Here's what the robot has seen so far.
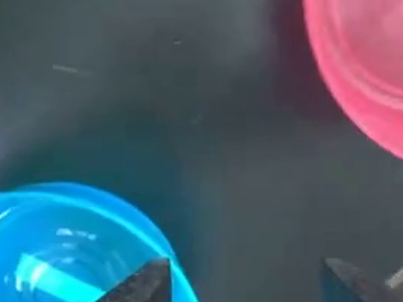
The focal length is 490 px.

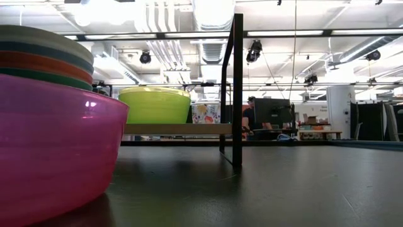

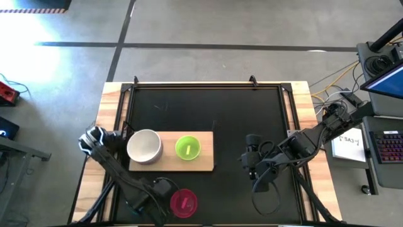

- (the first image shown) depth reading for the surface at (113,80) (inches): 7.7
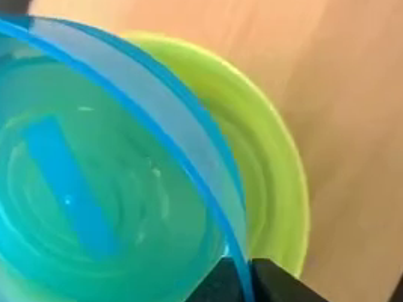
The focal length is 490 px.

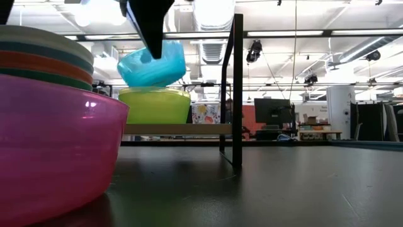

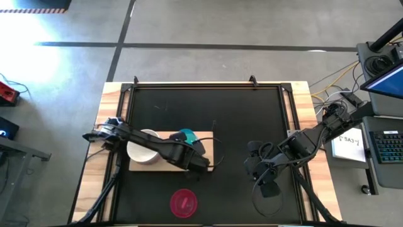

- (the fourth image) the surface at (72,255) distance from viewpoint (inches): 5.6
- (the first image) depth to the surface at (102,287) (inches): 8.5
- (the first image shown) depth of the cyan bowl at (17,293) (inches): 8.5
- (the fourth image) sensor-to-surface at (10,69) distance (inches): 5.1
